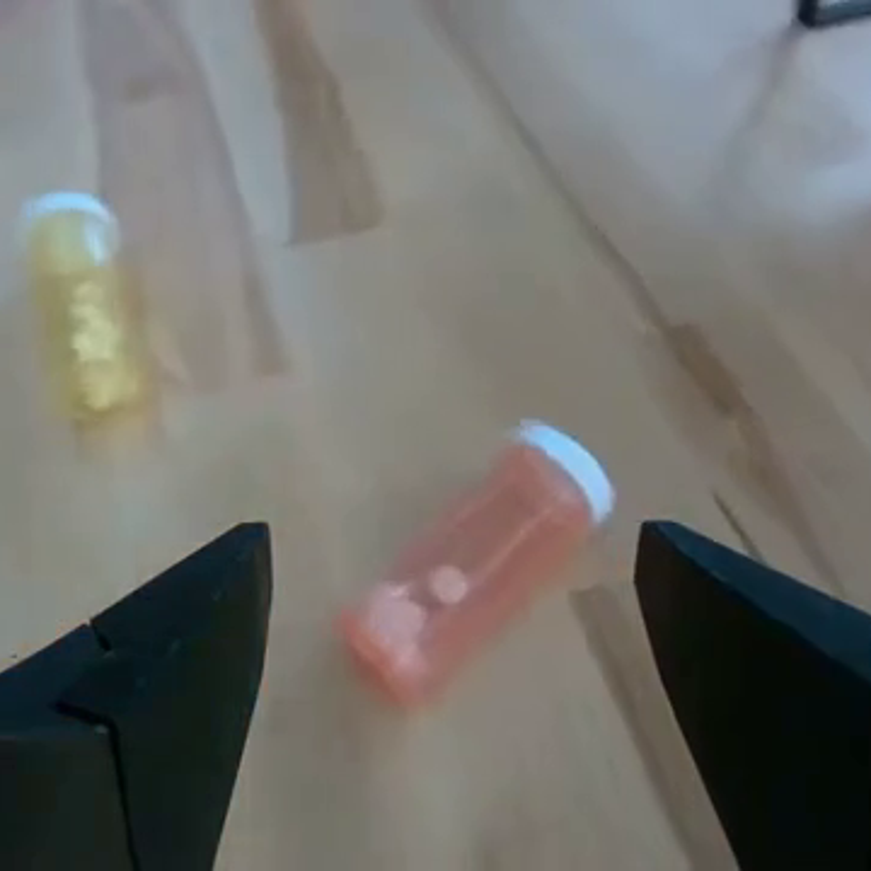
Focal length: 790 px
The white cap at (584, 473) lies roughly 64 mm from the fingertips.
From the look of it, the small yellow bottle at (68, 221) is 214 mm from the camera.
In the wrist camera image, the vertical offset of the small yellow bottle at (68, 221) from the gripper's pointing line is 33 mm up.
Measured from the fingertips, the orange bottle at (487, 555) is 64 mm away.
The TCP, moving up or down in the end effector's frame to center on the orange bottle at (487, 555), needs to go 31 mm down.
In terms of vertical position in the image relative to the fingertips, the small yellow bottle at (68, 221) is further up.
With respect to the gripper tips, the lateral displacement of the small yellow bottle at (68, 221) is 101 mm to the left.
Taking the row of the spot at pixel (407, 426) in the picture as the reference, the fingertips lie below it.
